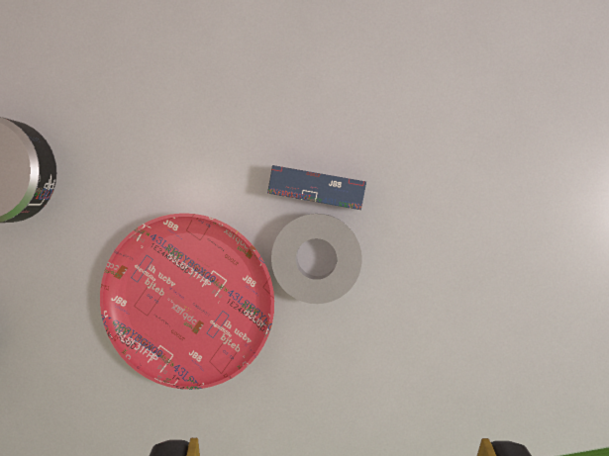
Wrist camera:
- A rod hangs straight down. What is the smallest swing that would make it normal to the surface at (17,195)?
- Approximately 1°.
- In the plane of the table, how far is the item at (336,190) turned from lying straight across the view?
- Approximately 10°.
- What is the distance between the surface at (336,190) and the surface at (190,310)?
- Approximately 6.1 inches.
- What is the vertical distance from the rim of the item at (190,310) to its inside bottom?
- Approximately 0.5 inches.
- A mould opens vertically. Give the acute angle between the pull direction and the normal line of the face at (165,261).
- Approximately 0°.
